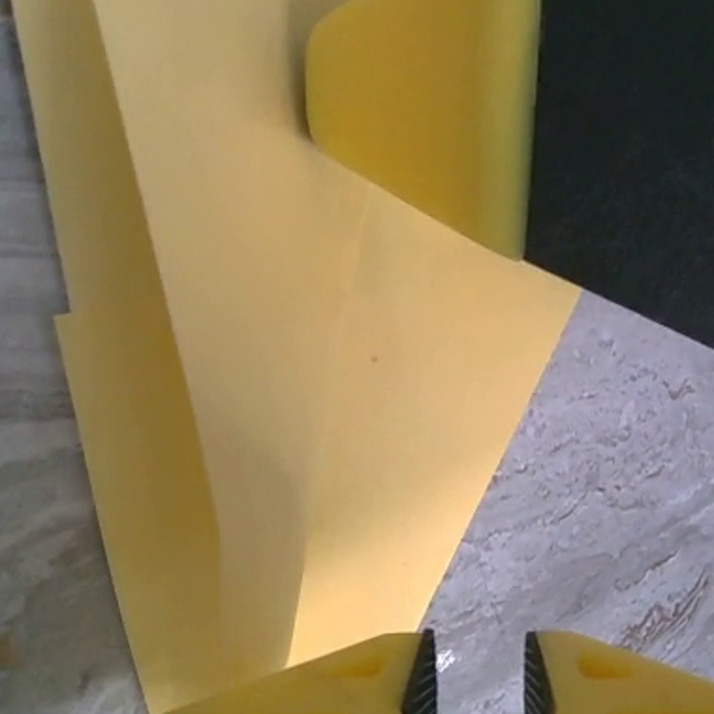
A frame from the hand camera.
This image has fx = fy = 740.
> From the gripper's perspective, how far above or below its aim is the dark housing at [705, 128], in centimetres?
up 6.4
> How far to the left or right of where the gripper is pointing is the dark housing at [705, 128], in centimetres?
right 2.1
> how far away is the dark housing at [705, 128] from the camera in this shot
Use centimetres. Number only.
6.9
